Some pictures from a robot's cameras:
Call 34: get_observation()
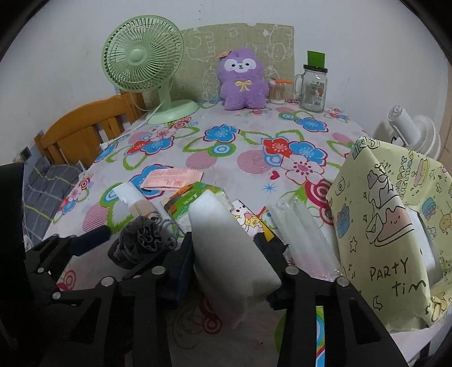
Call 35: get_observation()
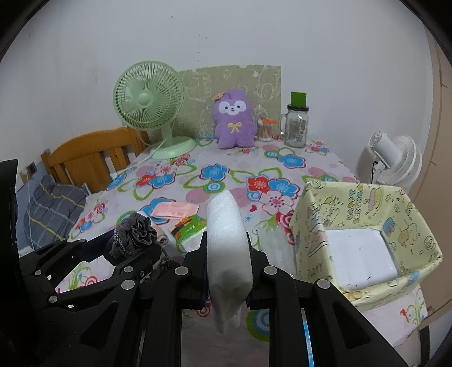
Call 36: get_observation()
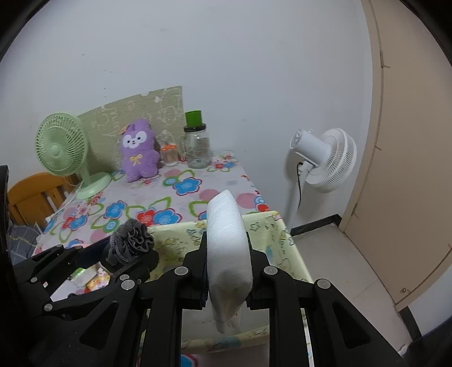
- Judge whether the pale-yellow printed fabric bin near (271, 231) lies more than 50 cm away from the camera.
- no
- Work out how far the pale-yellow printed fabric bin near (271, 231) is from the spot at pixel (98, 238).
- approx 38.6 cm
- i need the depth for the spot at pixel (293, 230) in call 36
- 114.5 cm from the camera.
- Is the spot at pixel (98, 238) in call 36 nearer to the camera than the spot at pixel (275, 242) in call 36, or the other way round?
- It's the spot at pixel (275, 242) in call 36.
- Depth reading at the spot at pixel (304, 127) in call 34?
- It's about 34.6 cm away.
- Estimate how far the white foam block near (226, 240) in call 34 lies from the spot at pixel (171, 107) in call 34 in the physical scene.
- I get 50.8 cm.
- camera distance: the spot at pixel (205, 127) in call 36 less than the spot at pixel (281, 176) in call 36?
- yes
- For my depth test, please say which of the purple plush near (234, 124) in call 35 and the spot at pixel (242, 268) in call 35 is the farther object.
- That's the purple plush near (234, 124) in call 35.
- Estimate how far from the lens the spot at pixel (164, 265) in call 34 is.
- Around 8.3 cm.
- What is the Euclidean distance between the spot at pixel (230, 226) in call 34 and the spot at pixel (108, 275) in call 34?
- I'd say 16.7 cm.
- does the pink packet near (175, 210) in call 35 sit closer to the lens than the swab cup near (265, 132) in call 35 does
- yes
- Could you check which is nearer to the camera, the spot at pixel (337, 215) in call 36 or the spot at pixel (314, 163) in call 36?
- I'd say the spot at pixel (314, 163) in call 36.
